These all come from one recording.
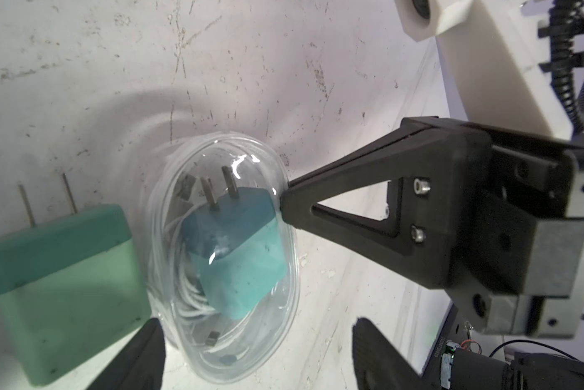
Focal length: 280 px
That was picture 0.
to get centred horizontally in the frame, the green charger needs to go right.
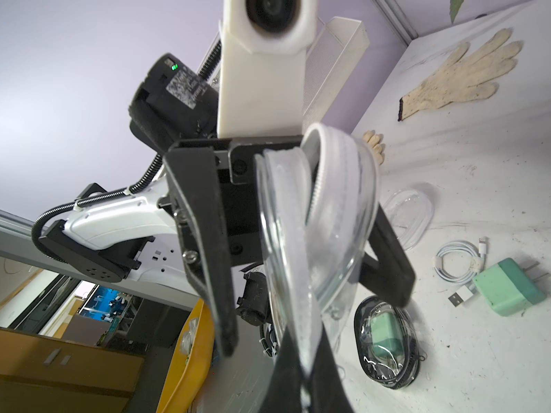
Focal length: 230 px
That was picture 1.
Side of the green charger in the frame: right.
